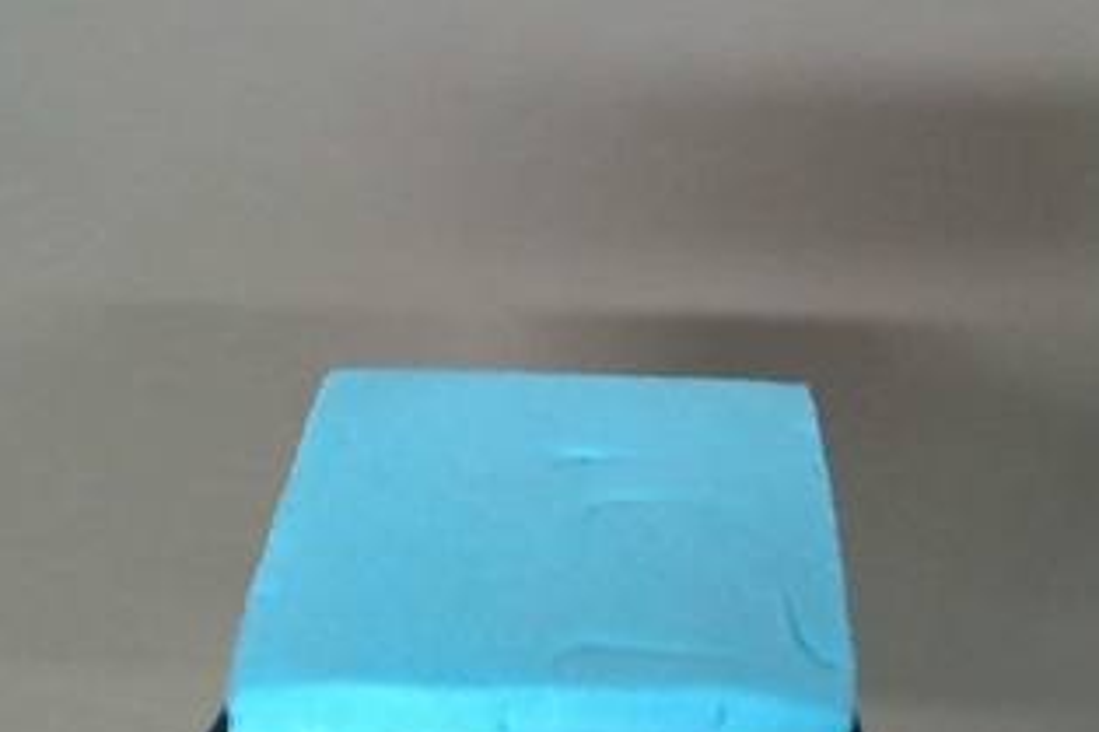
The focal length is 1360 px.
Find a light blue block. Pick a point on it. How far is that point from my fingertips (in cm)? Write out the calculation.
Where the fingertips would meet: at (556, 719), depth ≈ 16.4 cm
Light blue block: at (540, 702), depth ≈ 12.1 cm
Forward = object depth - fingertip depth = 12.1 - 16.4 = -4.3 cm
Right of the fingertips ≈ 0.1 cm
Down from the fingertips ≈ -1.7 cm
Total distance = sqrt(forward^2 + right^2 + down^2) = sqrt((-4.3)^2 + 0.1^2 + (-1.7)^2) = 4.6 cm
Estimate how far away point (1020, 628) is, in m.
0.272
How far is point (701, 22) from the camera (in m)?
0.247
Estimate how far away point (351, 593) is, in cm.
13.2
